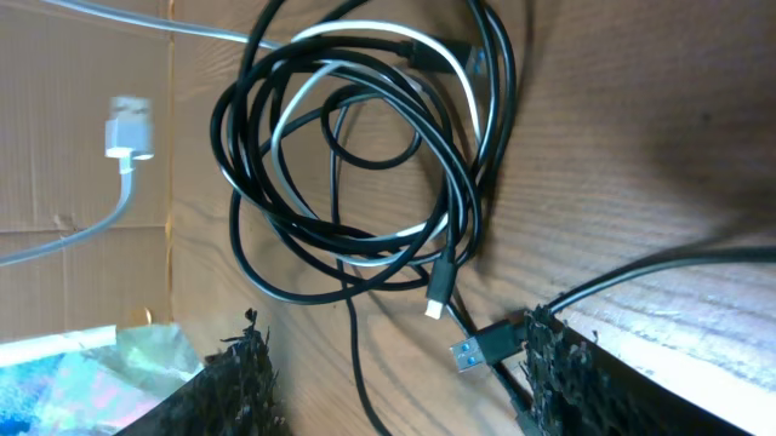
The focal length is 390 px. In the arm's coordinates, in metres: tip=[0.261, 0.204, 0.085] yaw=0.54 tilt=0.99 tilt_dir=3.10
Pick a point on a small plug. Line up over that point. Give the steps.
Small plug: at (443, 271)
Where the gripper would land: (578, 313)
Error right in the picture: about -0.051 m
Error up in the picture: about 0.013 m
Picture right, in the arm's axes = (cos(yaw), sin(yaw)) = (cos(0.54), sin(0.54)) = (0.858, 0.514)
Picture up, in the arm's axes = (-sin(yaw), cos(yaw)) = (-0.514, 0.858)
Move = error right * picture right + error up * picture up = -0.051 * (0.858, 0.514) + 0.013 * (-0.514, 0.858) = (-0.050, -0.015) m
Target = tip + move = (0.261, 0.204) + (-0.050, -0.015) = (0.211, 0.189) m
Distance to move = sqrt((-0.050)^2 + (-0.015)^2) = 0.052 m
Lined up already (within 0.02 m)? 0.052 >= 0.02, so no
